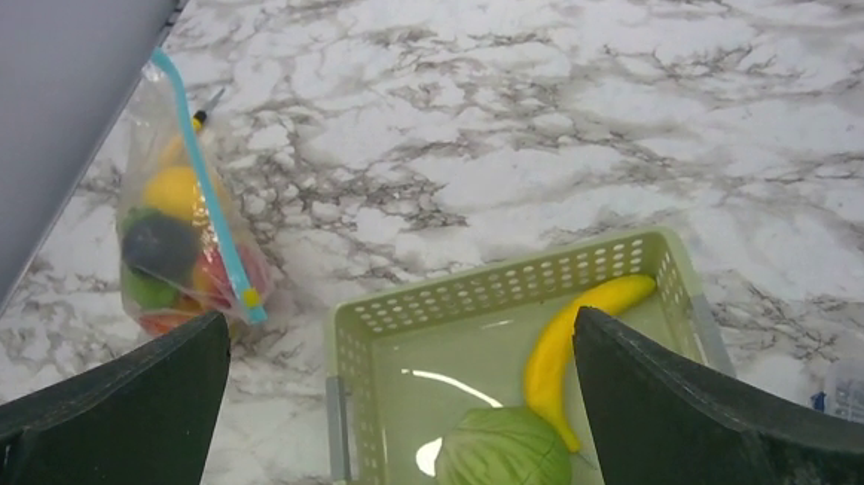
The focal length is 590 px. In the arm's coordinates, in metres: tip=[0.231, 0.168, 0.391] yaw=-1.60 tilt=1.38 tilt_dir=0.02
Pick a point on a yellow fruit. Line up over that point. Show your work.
Yellow fruit: at (549, 359)
Spot straight below the gripper: (526, 474)
Offset right in the image: about 0.022 m
Offset up in the image: about 0.095 m
Image right, in the arm's axes = (cos(yaw), sin(yaw)) = (cos(-1.60), sin(-1.60)) = (-0.029, -1.000)
Image up, in the arm's axes = (-sin(yaw), cos(yaw)) = (1.000, -0.029)
Move = offset right * image right + offset up * image up = 0.022 * (-0.029, -1.000) + 0.095 * (1.000, -0.029) = (0.094, -0.025) m
Goal = tip + move = (0.231, 0.168) + (0.094, -0.025) = (0.325, 0.143) m
Length of the move = sqrt(0.094^2 + (-0.025)^2) = 0.097 m
Lined up to begin with (within 0.02 m)? 0.097 >= 0.02, so no
